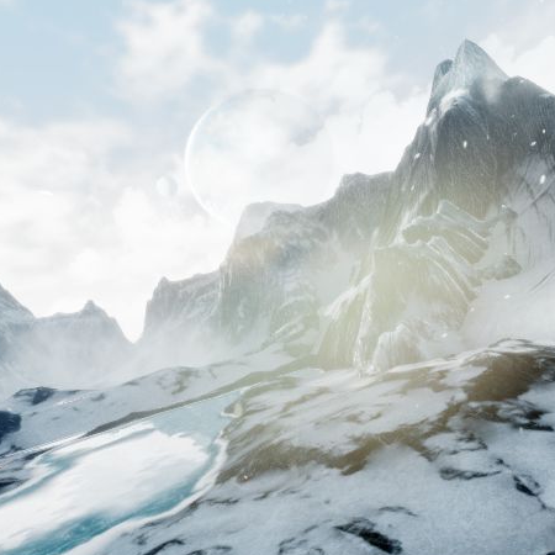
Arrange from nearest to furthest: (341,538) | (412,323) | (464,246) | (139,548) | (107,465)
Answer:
(341,538) → (139,548) → (107,465) → (412,323) → (464,246)

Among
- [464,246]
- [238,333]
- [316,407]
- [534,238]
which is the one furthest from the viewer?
[238,333]

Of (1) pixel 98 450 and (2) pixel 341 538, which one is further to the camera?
(1) pixel 98 450

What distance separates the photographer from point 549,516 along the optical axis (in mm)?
5691

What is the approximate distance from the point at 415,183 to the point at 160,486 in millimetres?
38473

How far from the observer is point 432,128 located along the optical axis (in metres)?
45.4

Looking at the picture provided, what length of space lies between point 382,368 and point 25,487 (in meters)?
17.5

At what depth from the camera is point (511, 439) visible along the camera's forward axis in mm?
8422

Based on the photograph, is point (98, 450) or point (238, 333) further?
point (238, 333)

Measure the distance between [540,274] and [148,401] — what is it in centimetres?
3218

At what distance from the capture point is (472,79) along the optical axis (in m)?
46.8

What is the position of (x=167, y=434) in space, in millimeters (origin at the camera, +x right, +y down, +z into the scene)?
(-6241, 8892, 23399)

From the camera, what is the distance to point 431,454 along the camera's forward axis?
8714 mm

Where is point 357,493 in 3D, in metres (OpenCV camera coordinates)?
(1.62, 4.32, 8.18)

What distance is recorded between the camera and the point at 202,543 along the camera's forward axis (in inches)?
305

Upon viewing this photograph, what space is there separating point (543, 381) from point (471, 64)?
51.1m

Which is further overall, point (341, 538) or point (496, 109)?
point (496, 109)

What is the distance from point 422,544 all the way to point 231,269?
2740 inches

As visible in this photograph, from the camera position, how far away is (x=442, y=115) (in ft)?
146

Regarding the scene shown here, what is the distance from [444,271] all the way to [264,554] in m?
21.8

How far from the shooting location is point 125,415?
34.4 meters

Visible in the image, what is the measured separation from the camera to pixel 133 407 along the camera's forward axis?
117 ft

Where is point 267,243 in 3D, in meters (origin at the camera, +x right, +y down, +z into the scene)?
(-1.84, -6.71, 75.45)
